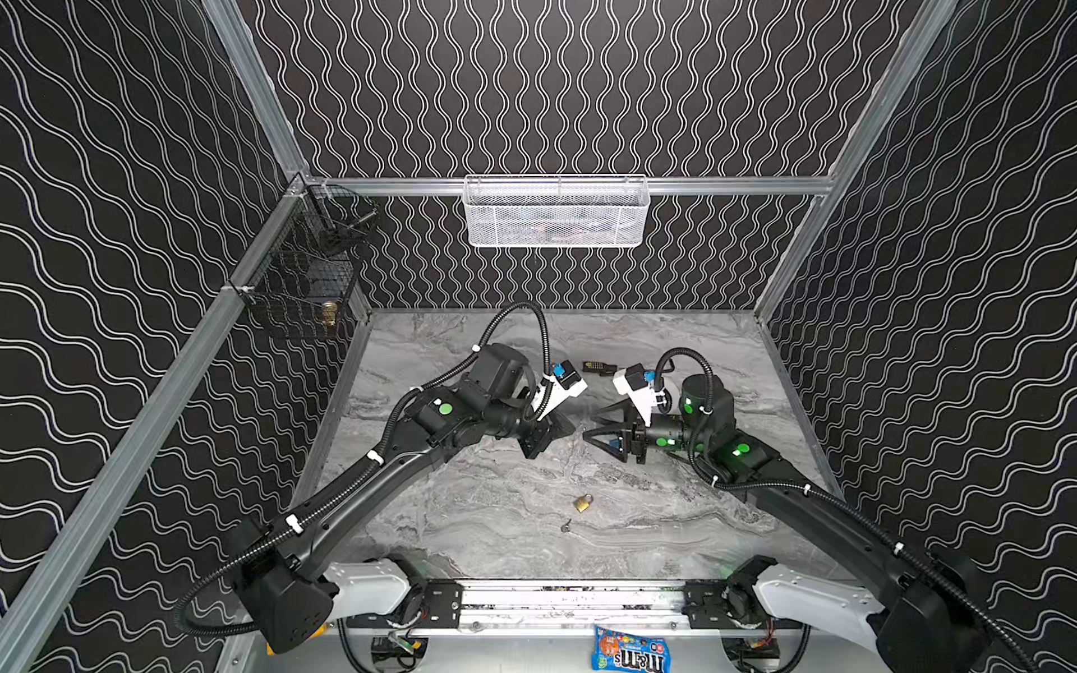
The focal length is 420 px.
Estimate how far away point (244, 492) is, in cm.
76.5
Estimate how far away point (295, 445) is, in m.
0.933
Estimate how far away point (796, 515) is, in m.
0.508
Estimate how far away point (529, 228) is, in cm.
97.1
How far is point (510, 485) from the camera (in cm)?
90.4
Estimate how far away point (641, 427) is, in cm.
63.6
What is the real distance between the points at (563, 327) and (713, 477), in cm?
68.7
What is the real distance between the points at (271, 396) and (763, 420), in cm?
109.3
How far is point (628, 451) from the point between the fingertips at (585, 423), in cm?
9.5
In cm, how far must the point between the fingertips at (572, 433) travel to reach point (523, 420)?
12.7
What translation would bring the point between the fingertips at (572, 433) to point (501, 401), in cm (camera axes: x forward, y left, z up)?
-10.5, 11.0, 6.4
